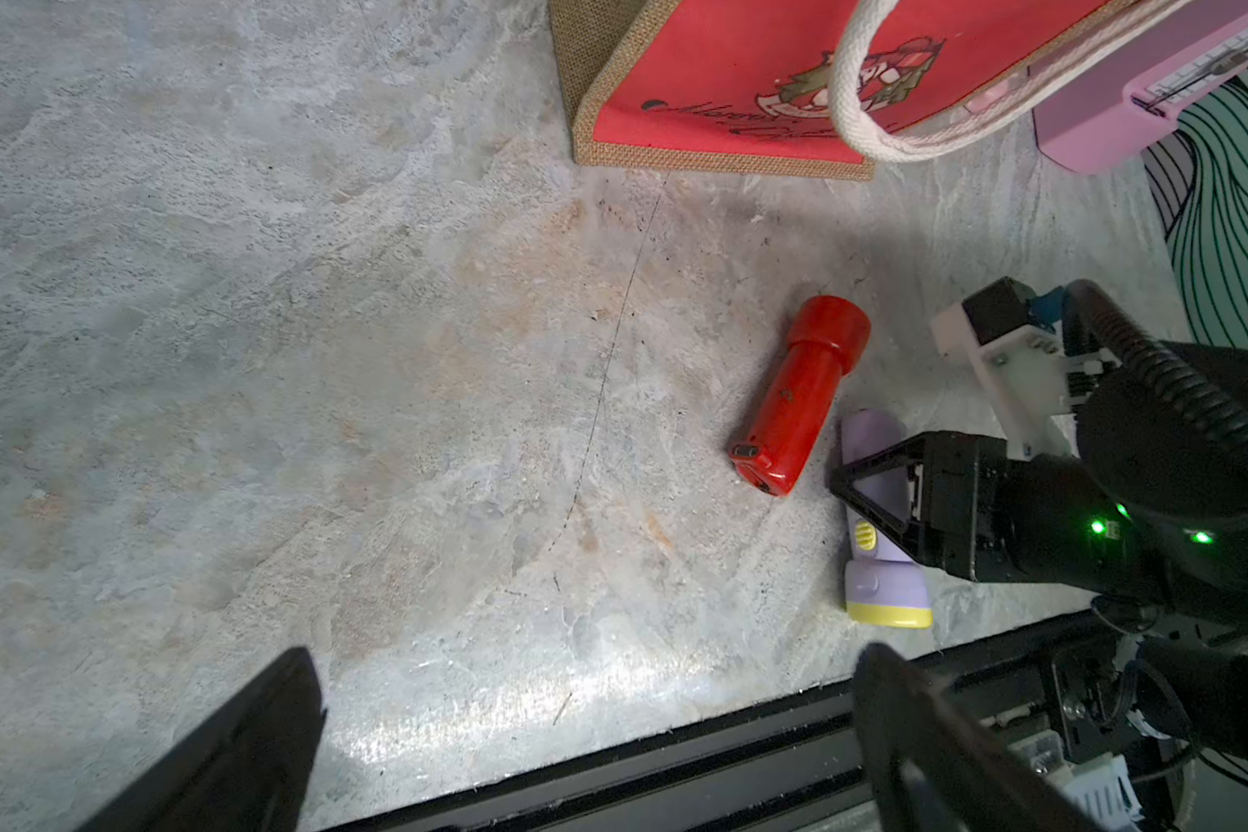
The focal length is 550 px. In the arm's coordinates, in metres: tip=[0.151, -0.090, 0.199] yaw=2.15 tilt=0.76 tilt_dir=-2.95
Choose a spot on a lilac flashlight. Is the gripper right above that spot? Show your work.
Lilac flashlight: at (881, 590)
Going straight down, the gripper lands at: (449, 546)
Offset right in the picture ≈ 0.244 m
Offset up in the picture ≈ -0.028 m
Picture right, in the arm's axes = (cos(yaw), sin(yaw)) = (cos(2.15), sin(2.15)) = (-0.547, 0.837)
Picture up, in the arm's axes = (-sin(yaw), cos(yaw)) = (-0.837, -0.547)
Move = offset right × picture right + offset up × picture up = 0.244 × (-0.547, 0.837) + (-0.028) × (-0.837, -0.547) = (-0.110, 0.220) m
New position = tip + move = (0.151, -0.090) + (-0.110, 0.220) = (0.041, 0.130) m
Length of the move = √((-0.110)² + 0.220²) = 0.246 m
Lined up (within 0.02 m)? 0.246 ≥ 0.02, so no
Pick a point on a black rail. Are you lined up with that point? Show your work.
Black rail: at (660, 777)
Going straight down, the gripper lands at: (449, 546)
Offset right in the picture ≈ 0.116 m
Offset up in the picture ≈ -0.114 m
Picture right, in the arm's axes = (cos(yaw), sin(yaw)) = (cos(2.15), sin(2.15)) = (-0.547, 0.837)
Picture up, in the arm's axes = (-sin(yaw), cos(yaw)) = (-0.837, -0.547)
Move = offset right × picture right + offset up × picture up = 0.116 × (-0.547, 0.837) + (-0.114) × (-0.837, -0.547) = (0.032, 0.159) m
New position = tip + move = (0.151, -0.090) + (0.032, 0.159) = (0.183, 0.069) m
Length of the move = √(0.032² + 0.159²) = 0.162 m
Lined up (within 0.02 m)? 0.162 ≥ 0.02, so no
